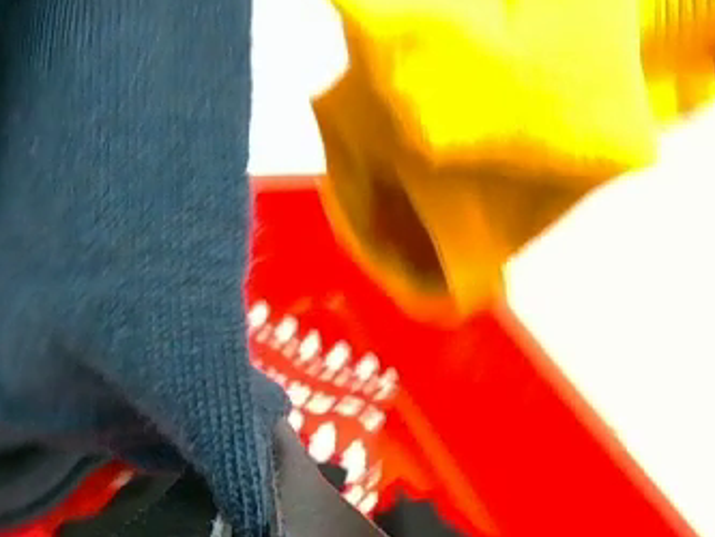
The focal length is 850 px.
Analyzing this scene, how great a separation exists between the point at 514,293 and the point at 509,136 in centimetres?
38.4

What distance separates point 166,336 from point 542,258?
49.8 cm

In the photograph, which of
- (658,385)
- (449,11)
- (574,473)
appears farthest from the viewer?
(658,385)

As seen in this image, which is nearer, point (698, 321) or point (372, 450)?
point (372, 450)

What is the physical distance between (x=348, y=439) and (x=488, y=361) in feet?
0.23

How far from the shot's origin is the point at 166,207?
9.7 centimetres

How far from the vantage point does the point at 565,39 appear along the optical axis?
12.8 centimetres

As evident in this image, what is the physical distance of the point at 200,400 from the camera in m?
0.09

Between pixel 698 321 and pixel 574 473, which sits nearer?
pixel 574 473

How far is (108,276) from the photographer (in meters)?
0.10

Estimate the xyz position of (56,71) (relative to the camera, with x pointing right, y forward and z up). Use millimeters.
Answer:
(-37, 102, 24)

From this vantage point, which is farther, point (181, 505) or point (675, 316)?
point (675, 316)

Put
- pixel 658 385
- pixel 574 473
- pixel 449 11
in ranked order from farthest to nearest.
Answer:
pixel 658 385, pixel 574 473, pixel 449 11

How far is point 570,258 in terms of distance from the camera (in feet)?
1.91

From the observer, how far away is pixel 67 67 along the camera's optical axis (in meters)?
0.10

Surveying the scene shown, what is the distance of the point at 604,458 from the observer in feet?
1.06

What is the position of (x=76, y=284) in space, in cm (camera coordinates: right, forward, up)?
(-3.4, 9.9, -0.2)

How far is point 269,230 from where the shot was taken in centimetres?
39.4

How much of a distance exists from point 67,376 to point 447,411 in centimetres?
29.4

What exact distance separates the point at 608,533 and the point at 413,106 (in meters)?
0.25

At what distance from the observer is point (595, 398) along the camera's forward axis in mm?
458

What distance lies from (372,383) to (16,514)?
0.18 metres

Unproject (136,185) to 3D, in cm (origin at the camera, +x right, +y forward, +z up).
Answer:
(-2.6, 9.7, 1.0)
